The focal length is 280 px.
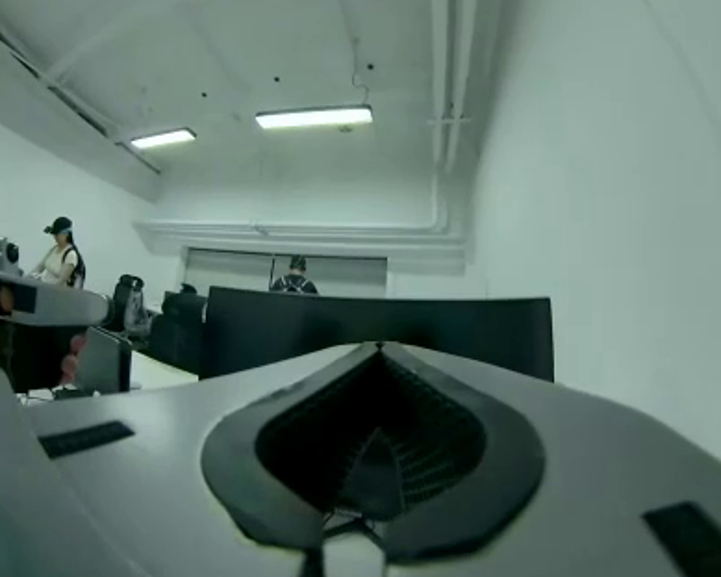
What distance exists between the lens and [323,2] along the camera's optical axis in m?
1.51

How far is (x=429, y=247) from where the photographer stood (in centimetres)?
350.4

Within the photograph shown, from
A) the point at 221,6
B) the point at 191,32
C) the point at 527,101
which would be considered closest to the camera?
the point at 527,101

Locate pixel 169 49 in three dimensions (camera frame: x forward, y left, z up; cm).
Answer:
(197.7, 215.0, 238.2)

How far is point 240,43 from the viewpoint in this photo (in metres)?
1.97

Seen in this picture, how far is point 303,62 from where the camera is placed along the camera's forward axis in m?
2.20

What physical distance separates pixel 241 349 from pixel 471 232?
3.26 metres

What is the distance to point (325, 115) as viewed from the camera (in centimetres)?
225.6

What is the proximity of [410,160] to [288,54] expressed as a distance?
6.600 ft

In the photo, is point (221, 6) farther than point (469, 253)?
No

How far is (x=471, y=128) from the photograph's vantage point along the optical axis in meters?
2.59

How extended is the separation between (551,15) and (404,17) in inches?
59.52

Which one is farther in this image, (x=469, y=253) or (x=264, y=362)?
(x=469, y=253)

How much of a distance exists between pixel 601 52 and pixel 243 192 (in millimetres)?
4539

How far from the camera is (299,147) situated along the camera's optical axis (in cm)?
369.6

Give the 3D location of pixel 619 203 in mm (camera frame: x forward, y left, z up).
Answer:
(610, -769, 206)

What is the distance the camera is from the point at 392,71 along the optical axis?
2.21 m

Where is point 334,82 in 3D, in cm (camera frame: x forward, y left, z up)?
(245.3, 31.5, 216.1)

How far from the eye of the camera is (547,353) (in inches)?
15.47

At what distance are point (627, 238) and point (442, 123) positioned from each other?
2.10 metres

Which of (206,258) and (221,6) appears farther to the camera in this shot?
(206,258)

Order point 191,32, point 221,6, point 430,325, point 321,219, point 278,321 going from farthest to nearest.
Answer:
point 321,219 → point 191,32 → point 221,6 → point 278,321 → point 430,325

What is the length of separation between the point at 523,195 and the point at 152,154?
5.98m
